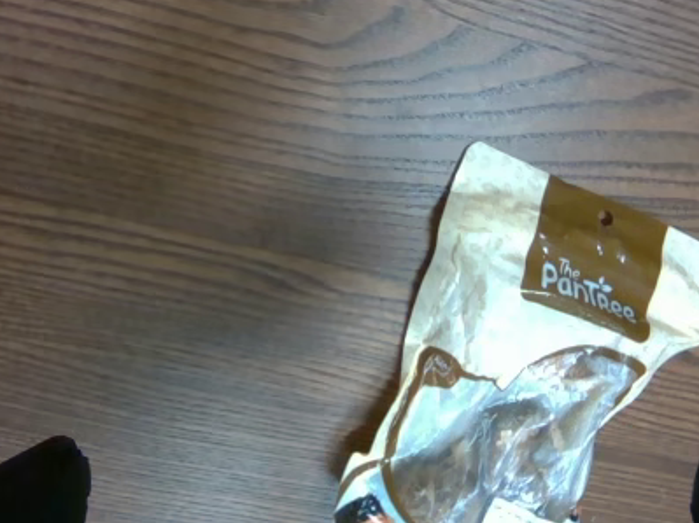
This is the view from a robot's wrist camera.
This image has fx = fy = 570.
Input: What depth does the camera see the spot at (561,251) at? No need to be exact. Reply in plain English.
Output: The range from the camera to the spot at (561,251) is 0.26 m.
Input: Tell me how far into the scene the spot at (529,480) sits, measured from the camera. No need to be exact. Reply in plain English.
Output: Relative to the camera, the spot at (529,480) sits at a depth of 0.28 m.
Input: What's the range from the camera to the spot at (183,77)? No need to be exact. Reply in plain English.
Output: The range from the camera to the spot at (183,77) is 0.26 m.
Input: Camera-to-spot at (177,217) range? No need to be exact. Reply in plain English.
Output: The distance from the camera to the spot at (177,217) comes out to 0.27 m.
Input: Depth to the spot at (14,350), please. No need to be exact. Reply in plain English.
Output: From the viewpoint of this photo, the spot at (14,350) is 0.28 m away.
